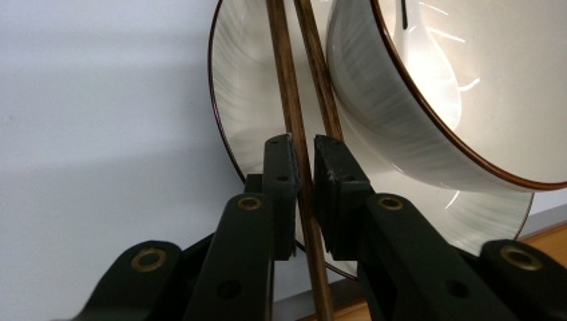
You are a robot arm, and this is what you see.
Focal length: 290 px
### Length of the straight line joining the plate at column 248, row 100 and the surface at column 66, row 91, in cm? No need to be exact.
7 centimeters

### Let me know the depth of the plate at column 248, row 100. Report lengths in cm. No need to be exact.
13 centimeters

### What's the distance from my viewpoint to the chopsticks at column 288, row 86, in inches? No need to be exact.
4 inches

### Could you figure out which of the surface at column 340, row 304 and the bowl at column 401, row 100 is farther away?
the surface at column 340, row 304

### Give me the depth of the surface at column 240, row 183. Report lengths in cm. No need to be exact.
13 centimeters

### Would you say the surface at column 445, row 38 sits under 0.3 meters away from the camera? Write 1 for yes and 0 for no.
1

